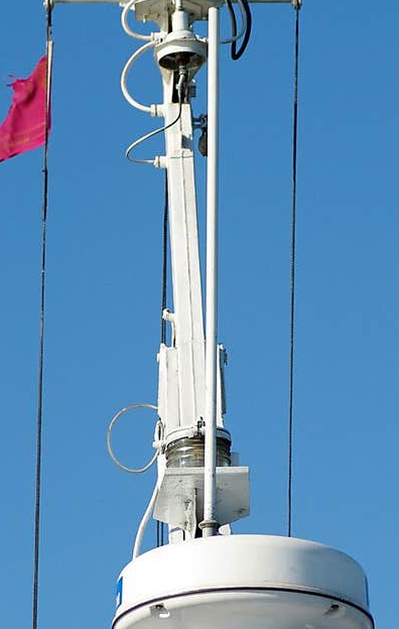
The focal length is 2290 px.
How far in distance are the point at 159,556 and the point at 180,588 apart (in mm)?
341

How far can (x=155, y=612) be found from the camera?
46.3 ft

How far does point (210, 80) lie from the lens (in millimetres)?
15914

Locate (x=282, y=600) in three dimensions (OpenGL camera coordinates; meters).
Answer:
(0.51, -1.74, -13.87)

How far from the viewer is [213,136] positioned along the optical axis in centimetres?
1577

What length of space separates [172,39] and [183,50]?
4.8 inches

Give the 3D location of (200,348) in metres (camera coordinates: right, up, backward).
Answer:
(0.00, -0.24, -16.24)

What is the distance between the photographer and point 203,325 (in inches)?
646

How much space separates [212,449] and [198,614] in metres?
1.60

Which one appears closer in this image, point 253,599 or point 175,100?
point 253,599

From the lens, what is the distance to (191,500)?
15.6m

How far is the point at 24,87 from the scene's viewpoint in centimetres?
1930

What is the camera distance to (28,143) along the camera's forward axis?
19.3 meters

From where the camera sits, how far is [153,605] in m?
14.1

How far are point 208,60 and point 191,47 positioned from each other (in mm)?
560

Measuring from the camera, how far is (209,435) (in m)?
15.3

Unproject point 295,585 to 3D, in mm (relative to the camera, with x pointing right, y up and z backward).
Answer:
(587, -1649, -13895)

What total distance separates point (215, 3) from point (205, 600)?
572 centimetres

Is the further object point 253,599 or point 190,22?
point 190,22

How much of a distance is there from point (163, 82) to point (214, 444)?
11.7 feet
